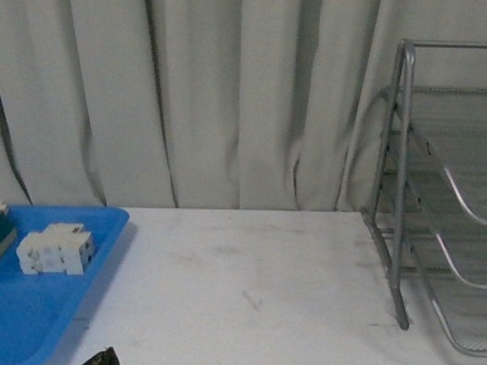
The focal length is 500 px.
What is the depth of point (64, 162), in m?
0.702
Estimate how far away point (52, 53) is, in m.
0.610
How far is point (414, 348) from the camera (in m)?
0.495
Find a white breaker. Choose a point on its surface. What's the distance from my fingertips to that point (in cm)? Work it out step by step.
Where the fingertips would meet: at (314, 356), depth ≈ 10.2 cm
White breaker: at (63, 248), depth ≈ 57.9 cm
Forward = object depth − fingertip depth = 57.9 − 10.2 = 47.7 cm
Right of the fingertips ≈ -24.9 cm
Down from the fingertips ≈ -2.3 cm
Distance = √(forward² + right² + down²) = √(47.7² + (-24.9)² + (-2.3)²) = 53.9 cm
